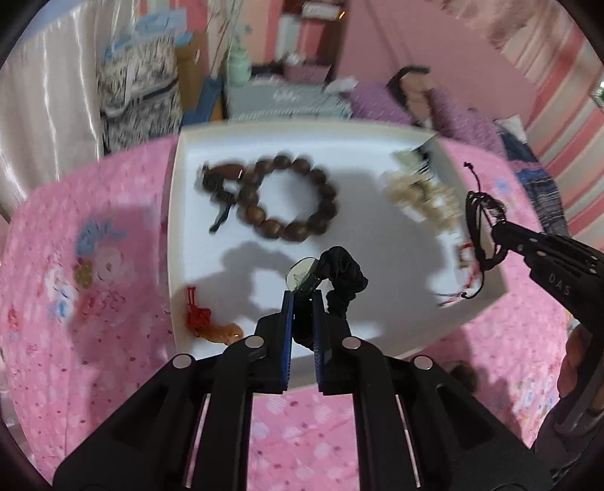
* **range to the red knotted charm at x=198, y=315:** 15.7 centimetres
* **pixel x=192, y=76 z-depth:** 58.2 centimetres
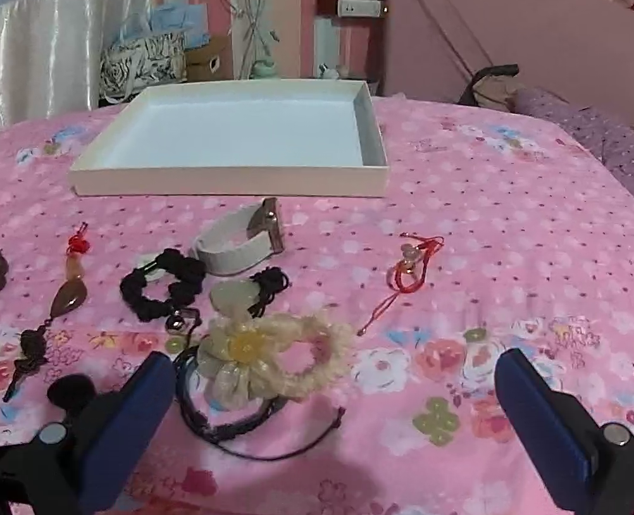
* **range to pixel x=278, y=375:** 19.6 centimetres
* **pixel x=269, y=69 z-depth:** 121.3 centimetres
